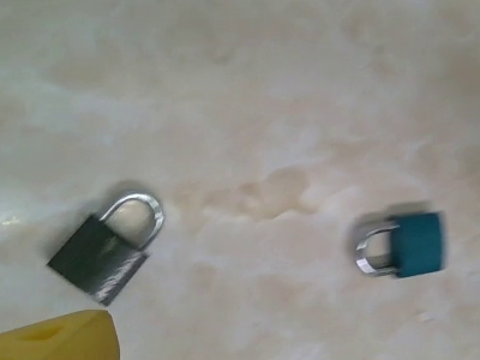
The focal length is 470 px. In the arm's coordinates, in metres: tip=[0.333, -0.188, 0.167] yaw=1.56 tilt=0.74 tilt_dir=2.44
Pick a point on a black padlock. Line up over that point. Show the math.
Black padlock: pixel (108, 249)
Spot straight below the gripper: (155, 261)
Gap right in the picture ≈ -0.022 m
Gap up in the picture ≈ 0.007 m
Picture right, in the arm's axes = (cos(yaw), sin(yaw)) = (cos(1.56), sin(1.56)) = (0.011, 1.000)
Picture up, in the arm's axes = (-sin(yaw), cos(yaw)) = (-1.000, 0.011)
Move = gap right * picture right + gap up * picture up = -0.022 * (0.011, 1.000) + 0.007 * (-1.000, 0.011) = (-0.007, -0.022) m
Goal = tip + move = (0.333, -0.188) + (-0.007, -0.022) = (0.326, -0.210) m
Length of the move = sqrt((-0.007)^2 + (-0.022)^2) = 0.023 m
Lined up to begin with (within 0.02 m)? 0.023 >= 0.02, so no
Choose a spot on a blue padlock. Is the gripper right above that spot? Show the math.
Blue padlock: pixel (407, 245)
Spot straight below the gripper: (155, 261)
Gap right in the picture ≈ 0.141 m
Gap up in the picture ≈ 0.004 m
Picture right, in the arm's axes = (cos(yaw), sin(yaw)) = (cos(1.56), sin(1.56)) = (0.011, 1.000)
Picture up, in the arm's axes = (-sin(yaw), cos(yaw)) = (-1.000, 0.011)
Move = gap right * picture right + gap up * picture up = 0.141 * (0.011, 1.000) + 0.004 * (-1.000, 0.011) = (-0.002, 0.141) m
Goal = tip + move = (0.333, -0.188) + (-0.002, 0.141) = (0.331, -0.047) m
Length of the move = sqrt((-0.002)^2 + 0.141^2) = 0.141 m
Lined up (within 0.02 m)? 0.141 >= 0.02, so no
